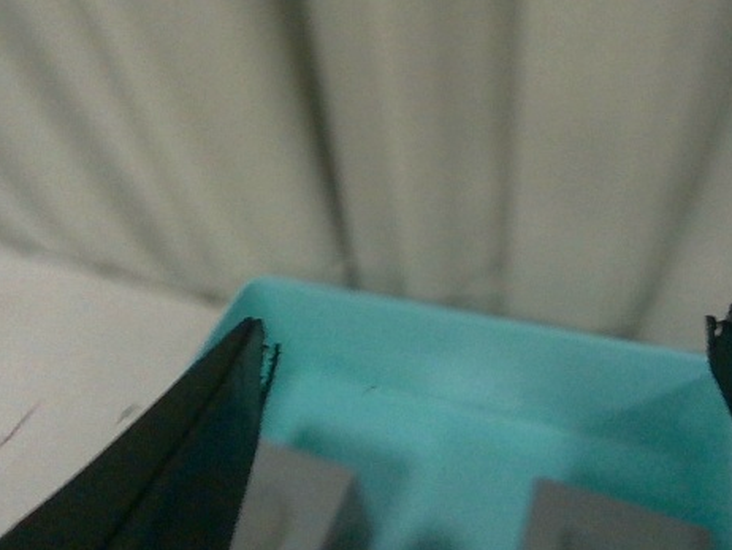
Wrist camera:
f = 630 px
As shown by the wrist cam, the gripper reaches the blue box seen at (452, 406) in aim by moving down.
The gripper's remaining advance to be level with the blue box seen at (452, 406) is 239 mm.
